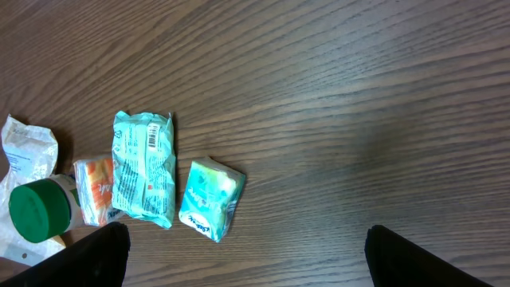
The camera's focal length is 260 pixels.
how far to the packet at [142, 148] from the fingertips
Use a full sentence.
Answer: The packet at [142, 148] sits 0.231m from the gripper's fingertips.
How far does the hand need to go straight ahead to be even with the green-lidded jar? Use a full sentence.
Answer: Along the gripper's pointing direction, the green-lidded jar lies ahead of the fingertips by 0.138m.
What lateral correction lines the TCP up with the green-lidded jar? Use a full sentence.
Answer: In the left-right direction, the green-lidded jar is displaced from the claw by 0.216m left.
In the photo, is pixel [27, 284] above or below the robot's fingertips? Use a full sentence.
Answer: In the photo, pixel [27, 284] is below the robot's fingertips.
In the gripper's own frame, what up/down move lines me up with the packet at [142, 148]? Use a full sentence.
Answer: In the gripper's own frame, the vertical correction needed to align with the packet at [142, 148] is 0.055m down.
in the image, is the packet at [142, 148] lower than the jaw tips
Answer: No.
